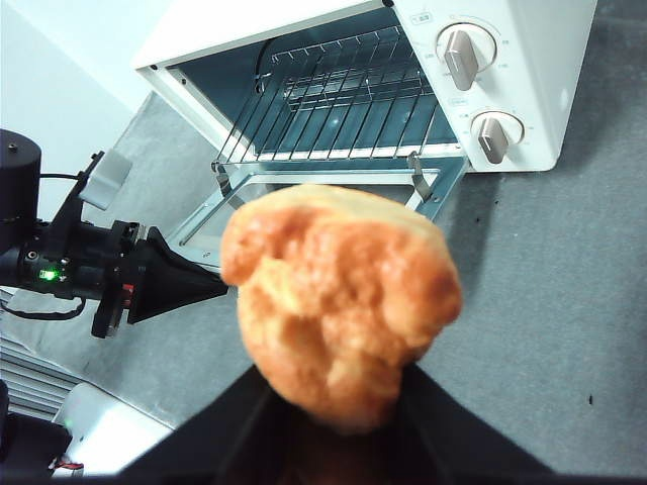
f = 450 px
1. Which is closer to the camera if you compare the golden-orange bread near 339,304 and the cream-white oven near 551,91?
the golden-orange bread
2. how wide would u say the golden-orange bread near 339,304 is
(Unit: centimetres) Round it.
5 centimetres
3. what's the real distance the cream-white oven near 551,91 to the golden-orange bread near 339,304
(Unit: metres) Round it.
0.30 metres
